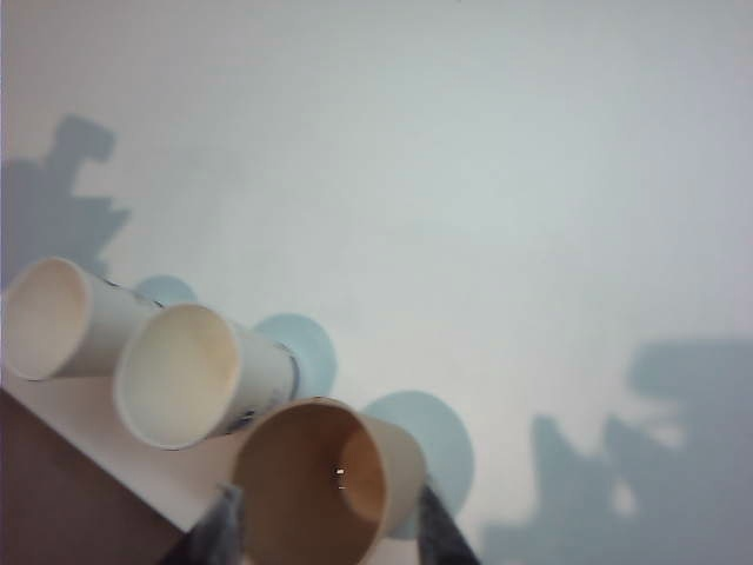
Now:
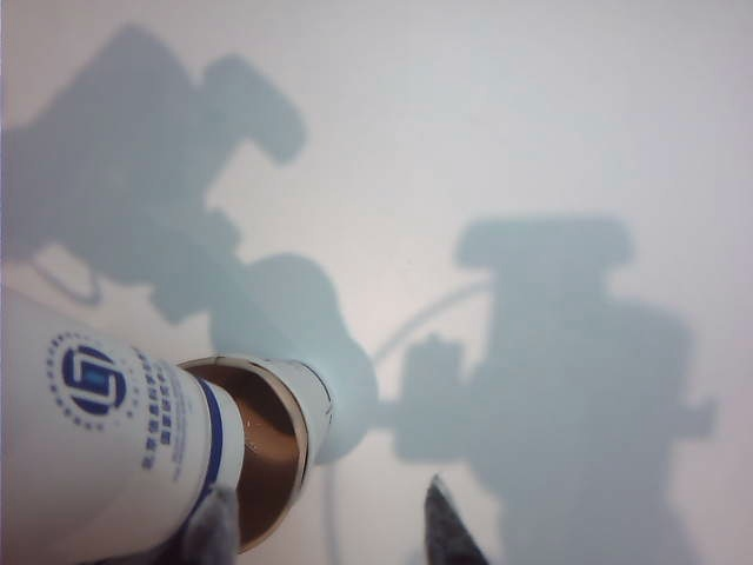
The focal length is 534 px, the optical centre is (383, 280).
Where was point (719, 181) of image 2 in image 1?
[629, 138]
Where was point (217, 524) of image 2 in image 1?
on the gripper
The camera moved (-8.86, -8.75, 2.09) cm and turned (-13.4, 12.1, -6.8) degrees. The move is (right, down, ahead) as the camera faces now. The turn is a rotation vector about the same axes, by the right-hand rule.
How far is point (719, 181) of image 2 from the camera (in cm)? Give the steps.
Match in image 1: (629, 138)
Lens distortion: small
Without the rotation = (629, 138) rotated by (13.4, -12.1, 6.8) degrees = (539, 35)
Disparity in x = 539 - 719 = -180 px
Pixels from centre = 539 - 383 = 156 px
Depth = (focal length * move right - pixels from centre * move ahead) / disparity = (534 * (-8.86) - 156 * 2.09) / (-180) = (-4731.24 - 326.04) / (-180) = -5057.28 / (-180) = 28.1 cm
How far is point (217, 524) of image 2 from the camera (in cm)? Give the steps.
Match in image 1: it moves with the camera, so can't triangulate
Depth by eye ~ 8.2 cm
